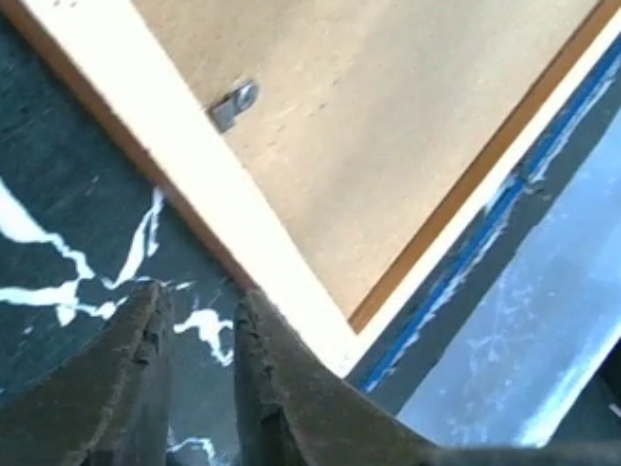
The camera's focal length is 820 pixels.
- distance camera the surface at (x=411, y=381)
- 42.4 cm
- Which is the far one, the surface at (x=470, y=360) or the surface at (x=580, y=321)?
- the surface at (x=580, y=321)
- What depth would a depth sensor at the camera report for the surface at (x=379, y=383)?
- 38.8 cm
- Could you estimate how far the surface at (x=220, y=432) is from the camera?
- 29.5 cm
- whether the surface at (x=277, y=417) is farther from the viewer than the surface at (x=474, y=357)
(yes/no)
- no
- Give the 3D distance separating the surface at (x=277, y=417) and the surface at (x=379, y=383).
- 30.7 cm
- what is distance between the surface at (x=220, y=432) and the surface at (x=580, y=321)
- 45.1 cm
